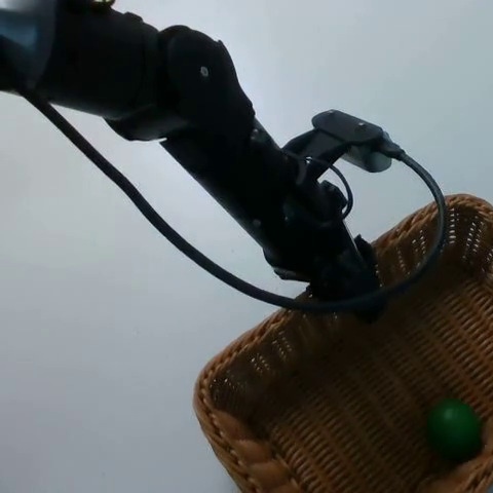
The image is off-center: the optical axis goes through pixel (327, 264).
### How is the green ball positioned relative to the camera? Give its x, y, z in centimeters, where the axes are x right, y down, z forward.
(9.2, 11.6, 46.2)

